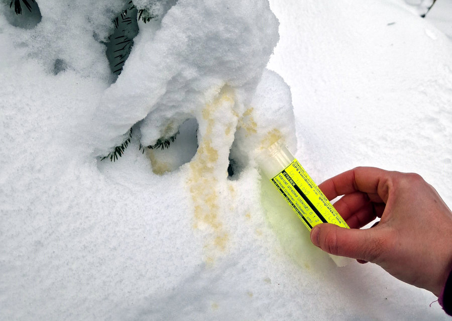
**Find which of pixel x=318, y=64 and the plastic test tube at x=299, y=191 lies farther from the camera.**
Pixel x=318, y=64

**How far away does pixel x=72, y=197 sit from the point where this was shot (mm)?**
298 millimeters

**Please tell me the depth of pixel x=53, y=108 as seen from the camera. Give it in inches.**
11.9 inches

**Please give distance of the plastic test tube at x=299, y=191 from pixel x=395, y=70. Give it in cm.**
22.0 centimeters

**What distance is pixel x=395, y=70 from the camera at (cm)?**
46.0 centimeters

